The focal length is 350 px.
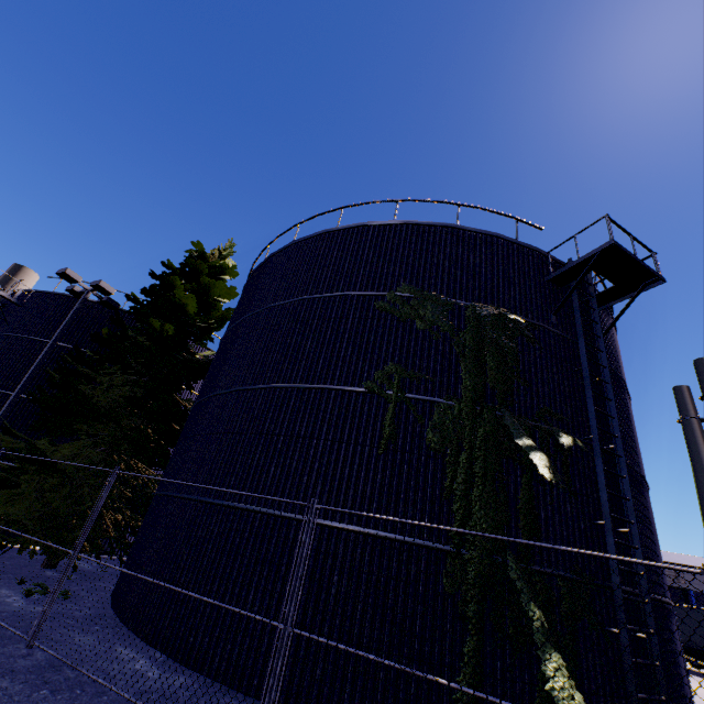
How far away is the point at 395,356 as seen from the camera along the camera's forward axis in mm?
9180

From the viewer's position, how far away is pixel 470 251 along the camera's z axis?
10977 millimetres

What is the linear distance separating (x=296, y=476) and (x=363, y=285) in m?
5.74

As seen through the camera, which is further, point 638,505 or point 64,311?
point 64,311

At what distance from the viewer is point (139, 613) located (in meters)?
8.24

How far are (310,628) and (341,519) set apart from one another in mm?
1909

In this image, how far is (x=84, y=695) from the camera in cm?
519

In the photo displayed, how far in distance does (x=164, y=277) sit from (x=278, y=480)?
42.0 ft

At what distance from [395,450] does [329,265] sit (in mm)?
6458

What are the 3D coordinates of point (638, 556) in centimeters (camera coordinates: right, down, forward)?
(636, 453, 781)

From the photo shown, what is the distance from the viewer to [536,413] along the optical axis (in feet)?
28.7

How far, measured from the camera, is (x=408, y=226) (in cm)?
1156

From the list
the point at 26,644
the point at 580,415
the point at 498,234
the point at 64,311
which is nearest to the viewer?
the point at 26,644

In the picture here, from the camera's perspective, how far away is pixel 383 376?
8852 millimetres

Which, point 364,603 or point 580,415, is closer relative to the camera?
point 364,603

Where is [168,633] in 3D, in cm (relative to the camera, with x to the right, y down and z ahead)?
(-387, 593, 743)

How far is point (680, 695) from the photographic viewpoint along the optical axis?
7.81 metres

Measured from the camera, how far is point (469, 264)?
10.7 meters

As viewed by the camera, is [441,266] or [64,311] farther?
[64,311]

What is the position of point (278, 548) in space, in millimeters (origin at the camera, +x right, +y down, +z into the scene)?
(-1533, 4116, 7379)

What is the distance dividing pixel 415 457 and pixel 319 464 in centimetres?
219

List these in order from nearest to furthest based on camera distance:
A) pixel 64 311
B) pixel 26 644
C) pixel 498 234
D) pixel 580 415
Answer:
pixel 26 644
pixel 580 415
pixel 498 234
pixel 64 311

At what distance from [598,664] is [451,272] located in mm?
9343
